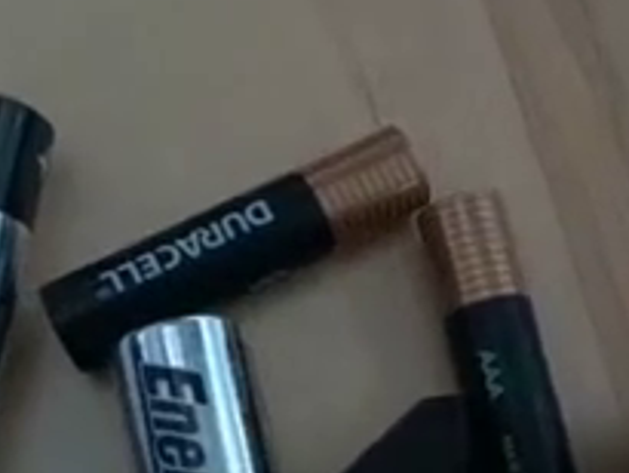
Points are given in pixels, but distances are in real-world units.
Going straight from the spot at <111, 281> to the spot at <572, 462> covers 5.1 centimetres.
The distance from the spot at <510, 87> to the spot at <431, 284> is 2.8 centimetres.
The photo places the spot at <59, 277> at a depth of 10.7 centimetres.
